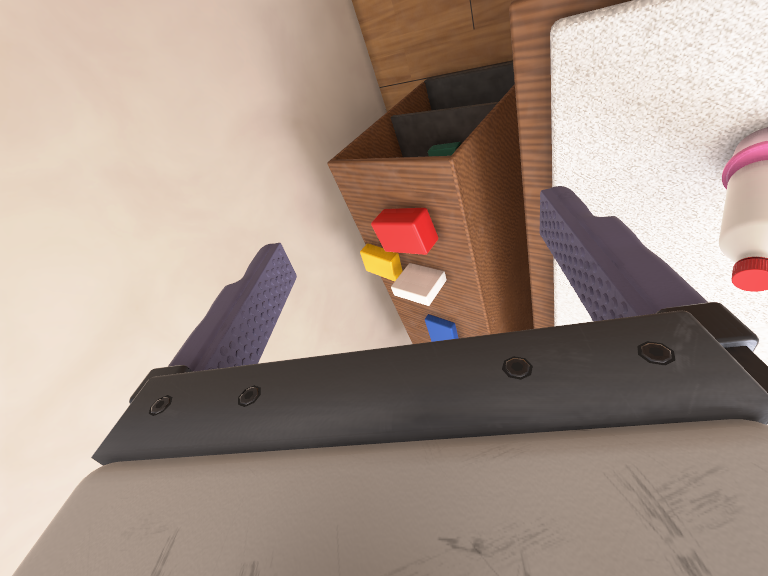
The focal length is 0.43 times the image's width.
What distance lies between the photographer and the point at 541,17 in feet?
2.00

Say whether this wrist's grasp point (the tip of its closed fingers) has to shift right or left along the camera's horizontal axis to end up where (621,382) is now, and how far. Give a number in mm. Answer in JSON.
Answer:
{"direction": "right", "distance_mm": 26}

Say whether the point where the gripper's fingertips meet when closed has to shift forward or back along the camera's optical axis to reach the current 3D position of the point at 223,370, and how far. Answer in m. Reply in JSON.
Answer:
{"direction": "back", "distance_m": 0.075}

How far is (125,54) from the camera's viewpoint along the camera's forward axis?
954 mm

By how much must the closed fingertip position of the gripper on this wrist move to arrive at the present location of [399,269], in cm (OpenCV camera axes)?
(5.4, -5.3, 124.7)

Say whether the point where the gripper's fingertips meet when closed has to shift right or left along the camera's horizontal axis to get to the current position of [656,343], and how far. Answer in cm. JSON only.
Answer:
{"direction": "right", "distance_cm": 3.4}

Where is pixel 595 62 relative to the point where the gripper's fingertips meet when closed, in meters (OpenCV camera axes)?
(0.350, -0.361, 0.432)

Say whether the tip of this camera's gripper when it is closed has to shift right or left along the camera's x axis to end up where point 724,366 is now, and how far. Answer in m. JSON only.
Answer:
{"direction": "right", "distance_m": 0.040}

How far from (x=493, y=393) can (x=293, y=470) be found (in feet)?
0.11

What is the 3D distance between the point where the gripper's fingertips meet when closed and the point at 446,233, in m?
1.00

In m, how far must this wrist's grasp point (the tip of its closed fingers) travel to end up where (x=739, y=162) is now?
0.66

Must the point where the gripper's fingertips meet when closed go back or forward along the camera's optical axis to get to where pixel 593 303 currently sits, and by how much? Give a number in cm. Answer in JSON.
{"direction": "back", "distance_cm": 5.3}

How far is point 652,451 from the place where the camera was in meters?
0.04

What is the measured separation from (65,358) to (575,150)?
142.3 cm

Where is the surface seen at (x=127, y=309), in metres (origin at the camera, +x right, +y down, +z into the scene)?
(-0.807, 0.068, 1.081)

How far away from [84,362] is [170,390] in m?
1.29

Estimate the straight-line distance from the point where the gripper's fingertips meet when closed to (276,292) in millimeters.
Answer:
60

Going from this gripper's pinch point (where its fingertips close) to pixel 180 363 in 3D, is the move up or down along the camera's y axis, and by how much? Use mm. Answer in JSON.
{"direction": "down", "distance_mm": 44}

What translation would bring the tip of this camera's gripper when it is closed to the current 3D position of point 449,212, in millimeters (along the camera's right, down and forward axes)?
(190, -208, 897)

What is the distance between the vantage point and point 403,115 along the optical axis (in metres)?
1.35
